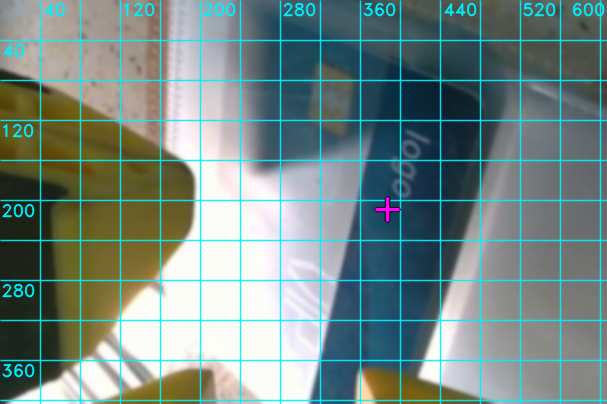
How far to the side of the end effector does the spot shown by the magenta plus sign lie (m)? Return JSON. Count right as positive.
{"right_m": 0.02}
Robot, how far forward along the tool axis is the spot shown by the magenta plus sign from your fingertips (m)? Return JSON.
{"estimate_m": 0.03}
